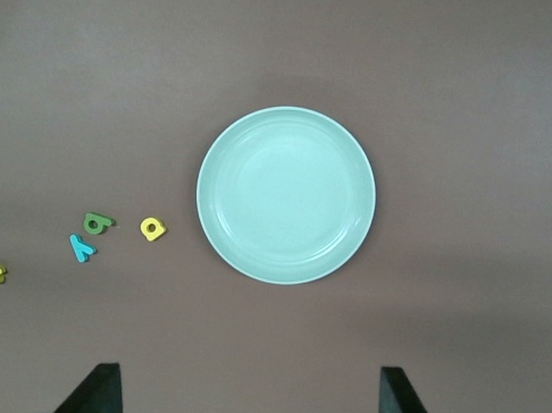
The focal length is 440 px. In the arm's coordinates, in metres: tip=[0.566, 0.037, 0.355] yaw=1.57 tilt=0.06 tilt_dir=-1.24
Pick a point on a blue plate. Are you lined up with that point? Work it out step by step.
Blue plate: pixel (286, 192)
Going straight down, the gripper lands at: (288, 226)
Error right in the image ≈ -0.001 m
Error up in the image ≈ 0.040 m
Image right, in the arm's axes = (cos(yaw), sin(yaw)) = (cos(1.57), sin(1.57)) = (0.001, 1.000)
Image up, in the arm's axes = (-sin(yaw), cos(yaw)) = (-1.000, 0.001)
Move = error right × image right + error up × image up = -0.001 × (0.001, 1.000) + 0.040 × (-1.000, 0.001) = (-0.040, -0.001) m
Goal = tip + move = (0.566, 0.037) + (-0.040, -0.001) = (0.526, 0.036) m
Length of the move = √((-0.040)² + (-0.001)²) = 0.040 m
Lined up (within 0.02 m)? 0.040 ≥ 0.02, so no
